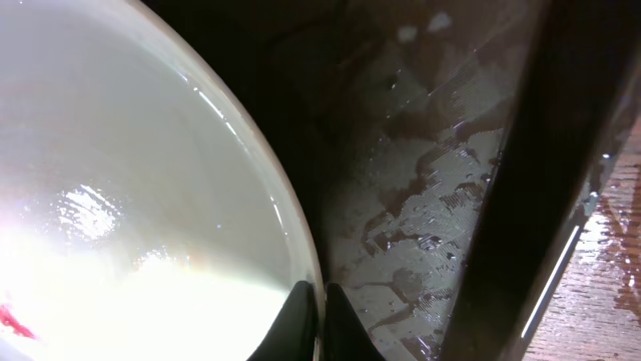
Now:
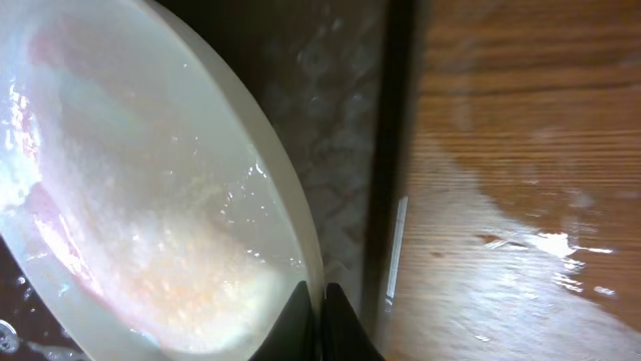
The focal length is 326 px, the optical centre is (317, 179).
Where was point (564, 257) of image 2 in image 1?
out of view
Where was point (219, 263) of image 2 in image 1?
out of view
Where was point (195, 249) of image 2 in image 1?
out of view
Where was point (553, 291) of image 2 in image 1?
out of view
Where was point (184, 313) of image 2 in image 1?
out of view
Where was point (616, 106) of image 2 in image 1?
out of view
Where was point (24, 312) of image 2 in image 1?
out of view
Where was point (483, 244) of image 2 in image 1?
out of view
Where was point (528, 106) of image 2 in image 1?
out of view
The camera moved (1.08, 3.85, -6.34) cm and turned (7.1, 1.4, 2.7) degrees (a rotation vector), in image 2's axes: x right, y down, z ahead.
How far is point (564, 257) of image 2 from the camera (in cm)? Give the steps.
Same point in image 1: out of view, so can't triangulate
Depth by eye ~ 15.8 cm
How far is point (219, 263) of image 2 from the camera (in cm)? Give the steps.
Same point in image 1: out of view, so can't triangulate
Depth by eye ~ 11.9 cm
